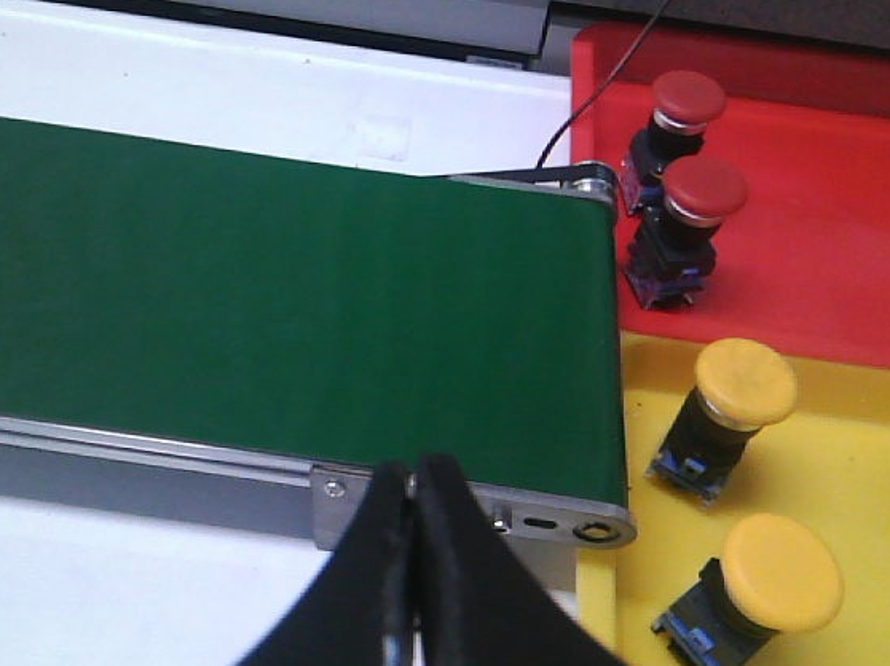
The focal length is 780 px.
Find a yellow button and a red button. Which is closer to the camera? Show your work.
Yellow button: pixel (783, 575), depth ≈ 24.4 cm
Red button: pixel (691, 97), depth ≈ 39.4 cm
Comparison: 24.4 < 39.4
Closer: yellow button
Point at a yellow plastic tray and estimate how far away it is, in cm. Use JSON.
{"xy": [839, 467], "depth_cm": 35.5}
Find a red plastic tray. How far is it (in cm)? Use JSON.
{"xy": [819, 276], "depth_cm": 42.8}
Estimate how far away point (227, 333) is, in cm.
30.1
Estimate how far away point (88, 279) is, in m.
0.31
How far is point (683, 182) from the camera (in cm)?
35.6
